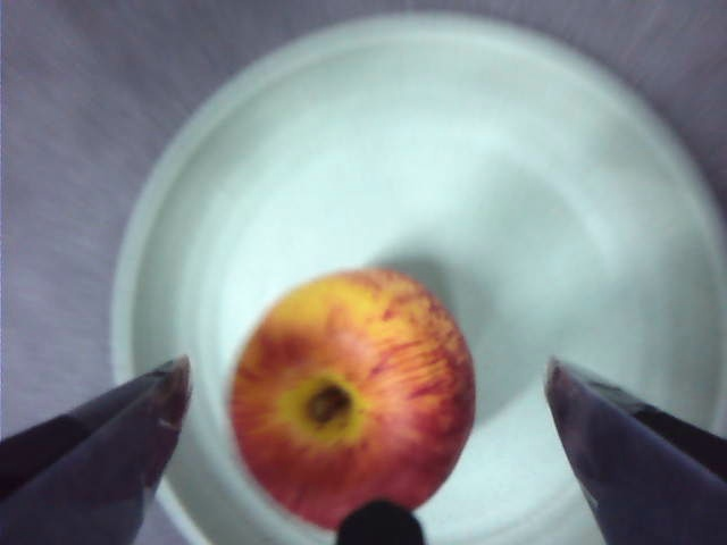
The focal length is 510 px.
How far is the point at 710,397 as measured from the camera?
17.2 cm

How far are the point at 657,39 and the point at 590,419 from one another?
0.463 feet

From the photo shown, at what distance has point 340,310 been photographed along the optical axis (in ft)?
0.40

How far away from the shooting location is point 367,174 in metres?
0.18

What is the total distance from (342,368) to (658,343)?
0.12 m

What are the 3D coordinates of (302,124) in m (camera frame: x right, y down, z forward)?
(-0.025, -0.052, 0.180)

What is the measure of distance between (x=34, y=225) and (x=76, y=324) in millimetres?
45

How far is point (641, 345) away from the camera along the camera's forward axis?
0.17 metres

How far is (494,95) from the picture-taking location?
0.17 meters

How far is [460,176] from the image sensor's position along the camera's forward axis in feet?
0.59

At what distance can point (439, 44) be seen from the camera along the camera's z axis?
16.2cm

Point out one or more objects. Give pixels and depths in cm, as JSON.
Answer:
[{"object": "dark red apple", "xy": [353, 392], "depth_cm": 12.1}, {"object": "pale green plate", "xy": [546, 203], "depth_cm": 17.7}]

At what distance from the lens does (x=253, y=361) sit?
12.7 centimetres

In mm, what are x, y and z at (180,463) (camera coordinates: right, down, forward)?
(-67, 67, 180)

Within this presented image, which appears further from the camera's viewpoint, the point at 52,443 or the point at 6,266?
the point at 6,266

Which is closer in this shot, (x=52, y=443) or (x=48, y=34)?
(x=52, y=443)

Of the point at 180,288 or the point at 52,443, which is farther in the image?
the point at 180,288
